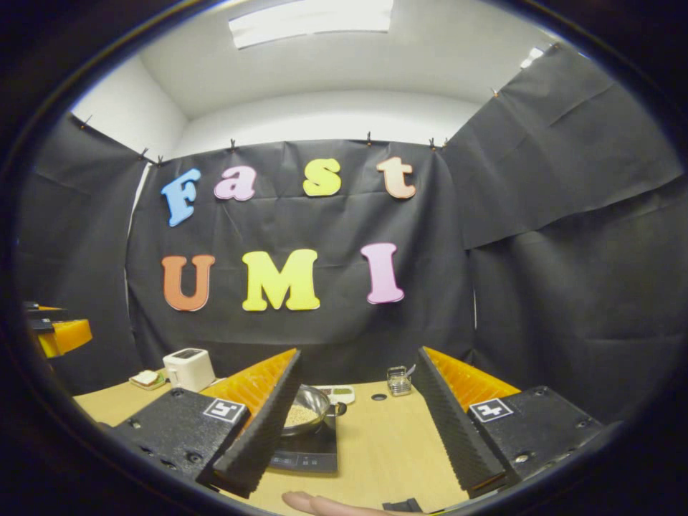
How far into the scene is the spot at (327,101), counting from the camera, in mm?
about 1443 millimetres
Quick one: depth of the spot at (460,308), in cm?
about 97.8 centimetres
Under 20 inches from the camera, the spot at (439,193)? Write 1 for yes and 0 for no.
0
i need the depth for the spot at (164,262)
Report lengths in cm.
about 91.4 centimetres
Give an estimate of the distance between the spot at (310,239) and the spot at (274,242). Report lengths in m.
about 0.181 metres
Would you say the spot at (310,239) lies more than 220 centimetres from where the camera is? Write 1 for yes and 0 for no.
0
